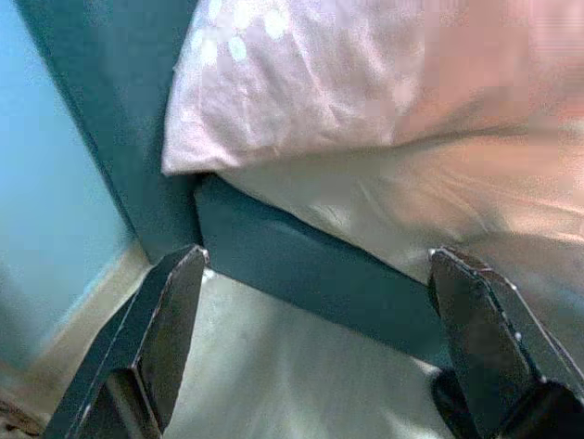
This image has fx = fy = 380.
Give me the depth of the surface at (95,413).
The depth is 62 millimetres.
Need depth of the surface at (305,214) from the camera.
It's roughly 449 millimetres from the lens.
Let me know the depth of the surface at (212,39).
About 278 millimetres.
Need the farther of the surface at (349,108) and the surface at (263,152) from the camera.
The surface at (263,152), it's more distant.
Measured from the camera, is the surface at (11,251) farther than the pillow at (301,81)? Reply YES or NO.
YES
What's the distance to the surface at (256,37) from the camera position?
Roughly 259 millimetres.
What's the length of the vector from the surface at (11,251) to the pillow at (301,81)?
Roughly 388 millimetres.
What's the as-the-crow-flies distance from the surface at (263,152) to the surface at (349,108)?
About 95 millimetres apart.
